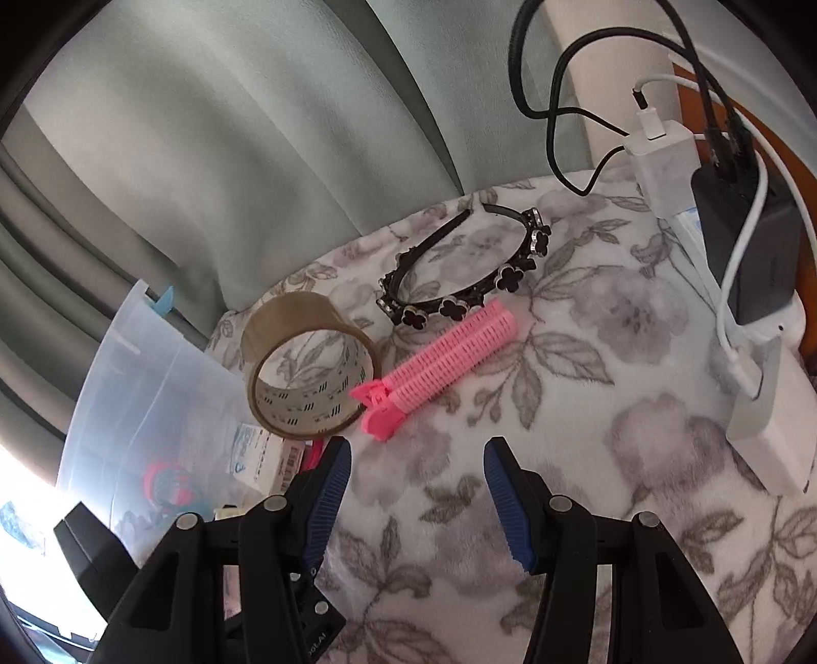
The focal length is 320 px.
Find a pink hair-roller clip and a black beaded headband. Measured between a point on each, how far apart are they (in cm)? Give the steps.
Pink hair-roller clip: at (389, 397), depth ~ 17.5 cm
Black beaded headband: at (506, 277), depth ~ 16.0 cm
Offset in the image plane ~ 9.1 cm
Depth offset = 17.5 - 16.0 = 1.5 cm
Total distance = sqrt(offset in the image plane**2 + depth offset**2) = sqrt(9.1**2 + 1.5**2) = 9.2 cm
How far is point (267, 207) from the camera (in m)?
0.280
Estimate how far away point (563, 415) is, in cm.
13.9
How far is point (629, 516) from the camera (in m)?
0.099
